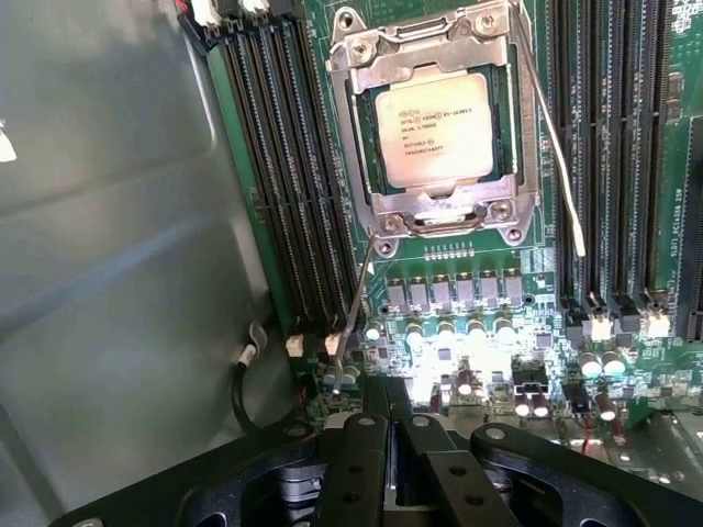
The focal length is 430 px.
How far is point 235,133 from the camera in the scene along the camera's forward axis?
0.633 feet

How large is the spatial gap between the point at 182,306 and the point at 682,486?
219 millimetres

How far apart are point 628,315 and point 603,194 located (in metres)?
0.049

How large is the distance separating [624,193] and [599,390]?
9.4 cm

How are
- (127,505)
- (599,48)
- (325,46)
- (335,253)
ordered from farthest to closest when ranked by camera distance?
(335,253)
(325,46)
(599,48)
(127,505)

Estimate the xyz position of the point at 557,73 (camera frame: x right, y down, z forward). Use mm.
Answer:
(75, -71, 156)

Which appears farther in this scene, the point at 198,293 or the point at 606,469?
the point at 198,293

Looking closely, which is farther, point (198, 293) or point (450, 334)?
point (450, 334)

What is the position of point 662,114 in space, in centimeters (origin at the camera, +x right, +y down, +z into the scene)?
(11.2, -5.5, 15.3)

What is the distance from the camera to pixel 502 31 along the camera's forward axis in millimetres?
152

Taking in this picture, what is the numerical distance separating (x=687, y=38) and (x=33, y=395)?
0.224 m

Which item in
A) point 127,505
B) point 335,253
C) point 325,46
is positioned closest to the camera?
point 127,505

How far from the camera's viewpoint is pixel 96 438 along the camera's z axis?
119 millimetres

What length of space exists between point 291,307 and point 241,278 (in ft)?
0.101

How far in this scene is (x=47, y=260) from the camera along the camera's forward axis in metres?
0.109

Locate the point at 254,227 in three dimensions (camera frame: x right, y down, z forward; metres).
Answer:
(-0.047, -0.020, 0.210)

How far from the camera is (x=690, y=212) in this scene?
165 millimetres

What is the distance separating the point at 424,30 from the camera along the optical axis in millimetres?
156

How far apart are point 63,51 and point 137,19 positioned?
0.041 meters

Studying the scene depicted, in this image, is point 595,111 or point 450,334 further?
point 450,334

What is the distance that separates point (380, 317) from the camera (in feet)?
0.698

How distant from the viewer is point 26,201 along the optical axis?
105 mm

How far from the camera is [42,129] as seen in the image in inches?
4.36
